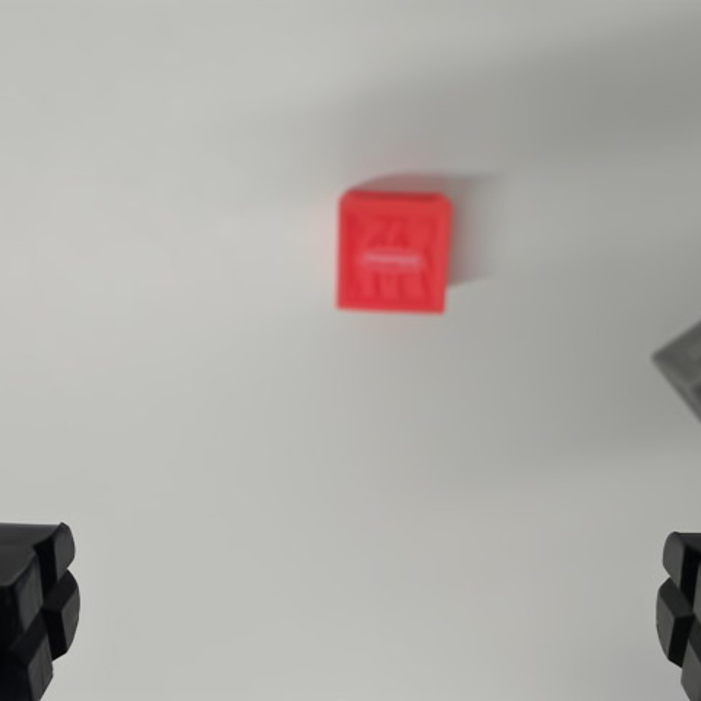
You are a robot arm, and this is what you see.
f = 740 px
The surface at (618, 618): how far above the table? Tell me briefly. Measured up from the table, the surface at (618, 618) is at 0.0 cm.
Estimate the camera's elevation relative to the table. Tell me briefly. The lens's height over the table is 40.7 cm.
